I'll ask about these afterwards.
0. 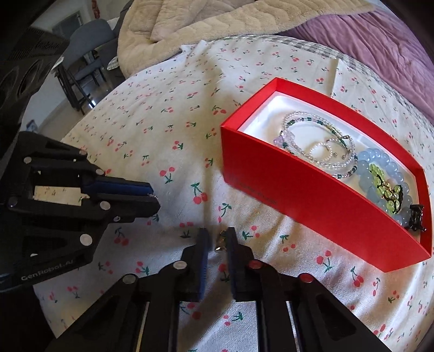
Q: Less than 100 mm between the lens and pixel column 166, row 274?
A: Yes
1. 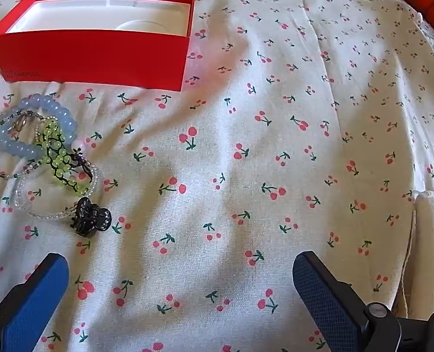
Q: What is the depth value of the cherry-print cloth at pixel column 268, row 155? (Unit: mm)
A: 212 mm
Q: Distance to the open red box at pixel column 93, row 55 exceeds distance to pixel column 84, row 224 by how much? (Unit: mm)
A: 29 mm
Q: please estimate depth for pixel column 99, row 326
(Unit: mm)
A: 130 mm
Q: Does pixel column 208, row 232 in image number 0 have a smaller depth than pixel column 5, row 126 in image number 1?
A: Yes
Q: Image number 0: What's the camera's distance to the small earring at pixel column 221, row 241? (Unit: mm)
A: 113 mm
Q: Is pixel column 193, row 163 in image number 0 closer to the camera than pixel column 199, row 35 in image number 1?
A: Yes
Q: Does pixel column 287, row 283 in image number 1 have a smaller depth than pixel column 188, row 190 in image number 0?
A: No
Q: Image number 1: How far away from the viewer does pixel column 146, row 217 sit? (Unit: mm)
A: 166 mm
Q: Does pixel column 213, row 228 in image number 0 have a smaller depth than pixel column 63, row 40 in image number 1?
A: Yes
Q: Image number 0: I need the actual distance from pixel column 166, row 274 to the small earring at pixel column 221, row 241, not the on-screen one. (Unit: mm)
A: 52 mm
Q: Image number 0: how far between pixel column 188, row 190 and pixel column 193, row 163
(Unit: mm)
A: 25 mm
